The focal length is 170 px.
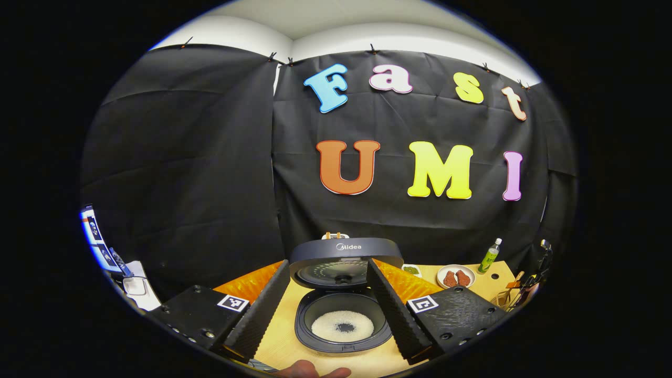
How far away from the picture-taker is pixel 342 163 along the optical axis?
2.741 ft

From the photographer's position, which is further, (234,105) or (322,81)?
(322,81)

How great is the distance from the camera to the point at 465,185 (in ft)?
2.033

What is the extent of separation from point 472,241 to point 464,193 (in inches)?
11.44

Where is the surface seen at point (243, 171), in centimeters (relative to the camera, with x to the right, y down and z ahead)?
(-46.5, -11.8, 73.5)

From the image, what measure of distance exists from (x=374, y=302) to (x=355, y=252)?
25.0 centimetres

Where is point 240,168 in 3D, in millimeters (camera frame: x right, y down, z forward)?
(-473, -137, 720)

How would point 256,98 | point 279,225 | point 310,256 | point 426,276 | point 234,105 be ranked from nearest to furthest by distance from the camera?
point 310,256 → point 426,276 → point 234,105 → point 256,98 → point 279,225

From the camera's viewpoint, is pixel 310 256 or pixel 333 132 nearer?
pixel 310 256

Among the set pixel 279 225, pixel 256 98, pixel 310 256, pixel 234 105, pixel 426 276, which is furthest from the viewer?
pixel 279 225

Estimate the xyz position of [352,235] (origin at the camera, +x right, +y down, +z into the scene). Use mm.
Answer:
(83, 259, 853)

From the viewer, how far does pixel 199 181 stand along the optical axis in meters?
0.545

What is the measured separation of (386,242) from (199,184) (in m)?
0.751

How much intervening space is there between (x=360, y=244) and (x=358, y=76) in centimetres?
94.1

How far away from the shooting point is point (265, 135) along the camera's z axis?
809mm

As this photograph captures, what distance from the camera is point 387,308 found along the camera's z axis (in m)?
0.082

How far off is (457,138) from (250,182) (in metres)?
1.052

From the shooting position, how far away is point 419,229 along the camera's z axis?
725mm

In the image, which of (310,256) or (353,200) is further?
(353,200)

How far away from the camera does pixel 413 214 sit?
73.4 cm

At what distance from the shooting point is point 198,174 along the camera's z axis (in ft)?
1.769

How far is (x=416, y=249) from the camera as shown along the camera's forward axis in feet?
2.418

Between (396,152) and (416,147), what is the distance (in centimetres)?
10.6
